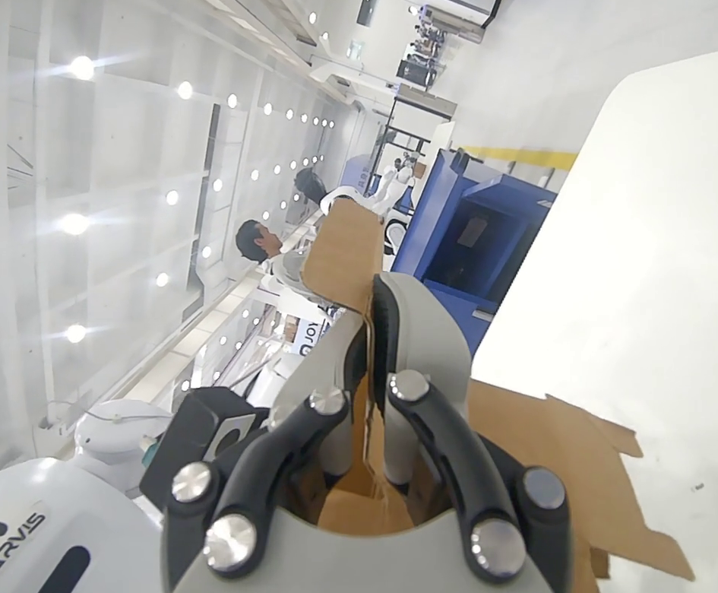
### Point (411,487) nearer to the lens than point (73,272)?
Yep

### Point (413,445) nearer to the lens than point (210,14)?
Yep

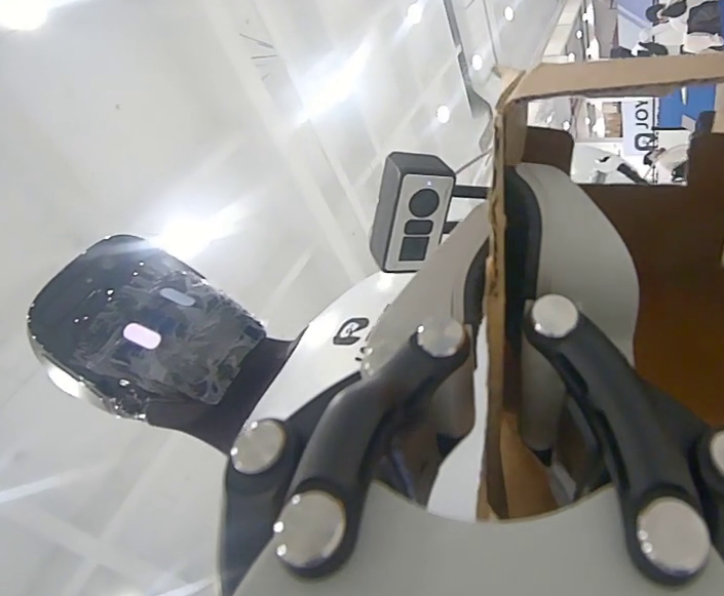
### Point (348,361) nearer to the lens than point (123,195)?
Yep

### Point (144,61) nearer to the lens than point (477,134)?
Yep

